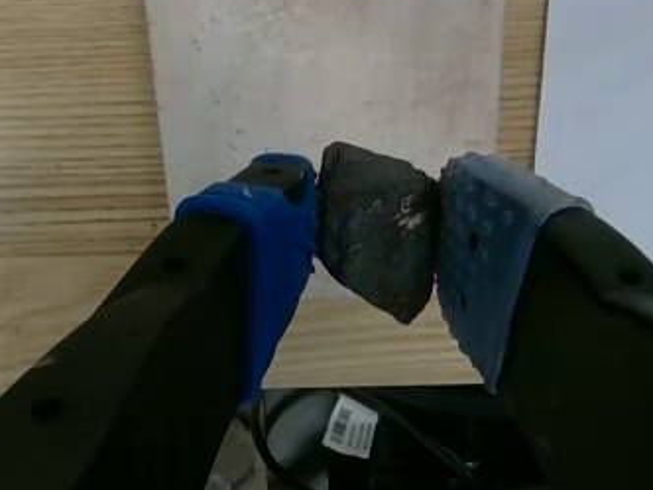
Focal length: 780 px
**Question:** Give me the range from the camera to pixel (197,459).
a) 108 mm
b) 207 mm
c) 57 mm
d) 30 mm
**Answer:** a) 108 mm

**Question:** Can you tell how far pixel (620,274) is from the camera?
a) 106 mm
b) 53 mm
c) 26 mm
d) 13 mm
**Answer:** a) 106 mm

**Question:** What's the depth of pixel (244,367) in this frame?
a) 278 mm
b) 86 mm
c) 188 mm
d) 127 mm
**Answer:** d) 127 mm

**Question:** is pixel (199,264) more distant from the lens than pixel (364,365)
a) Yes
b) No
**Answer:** b) No

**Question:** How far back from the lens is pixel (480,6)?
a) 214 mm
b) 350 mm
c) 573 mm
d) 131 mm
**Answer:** d) 131 mm

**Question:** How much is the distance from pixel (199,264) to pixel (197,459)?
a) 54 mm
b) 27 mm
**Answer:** b) 27 mm

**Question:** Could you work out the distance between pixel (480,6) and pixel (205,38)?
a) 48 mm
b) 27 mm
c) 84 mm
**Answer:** a) 48 mm

